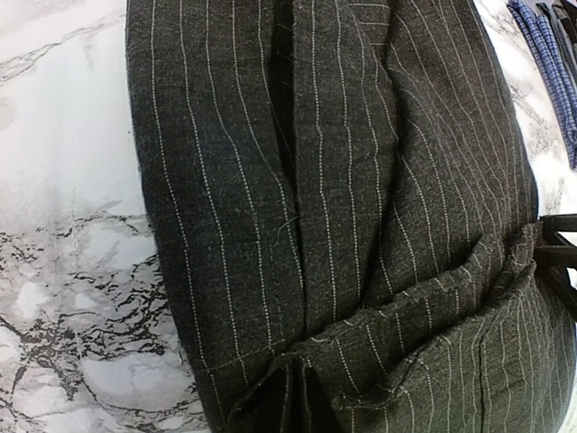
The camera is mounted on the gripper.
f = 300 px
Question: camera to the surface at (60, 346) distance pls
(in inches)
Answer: 3.1 inches or so.

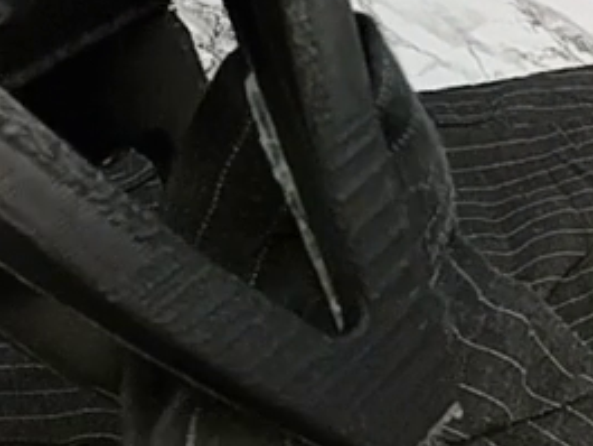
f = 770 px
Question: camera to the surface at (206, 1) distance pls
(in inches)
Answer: 17.7 inches or so.

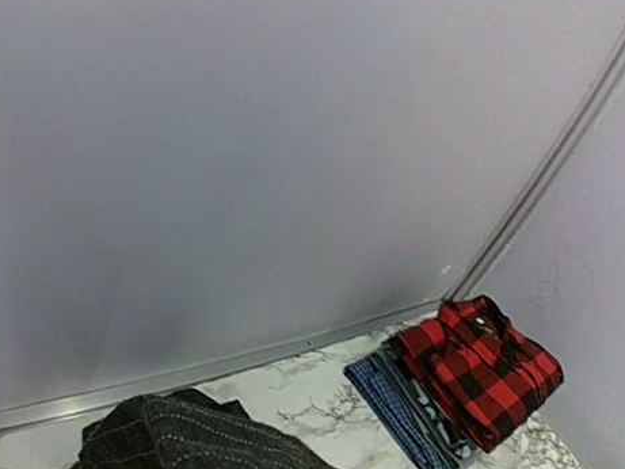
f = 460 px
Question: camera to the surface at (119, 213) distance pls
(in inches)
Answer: 13.4 inches or so.

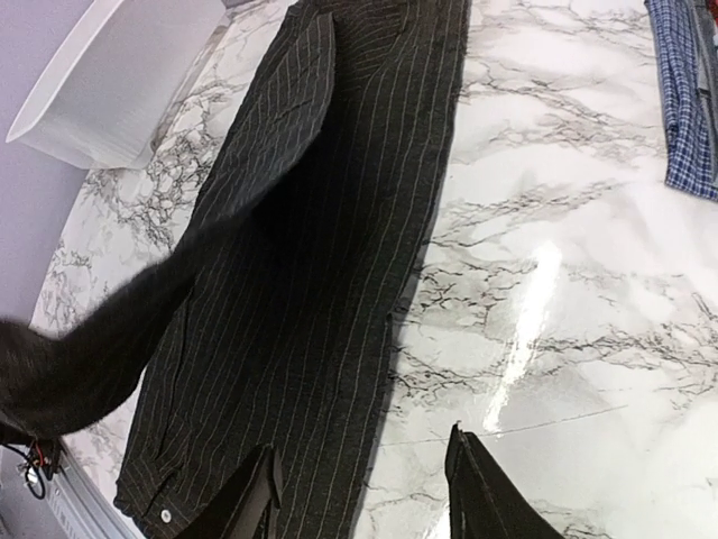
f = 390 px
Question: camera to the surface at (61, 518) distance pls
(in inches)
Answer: 13.5 inches or so.

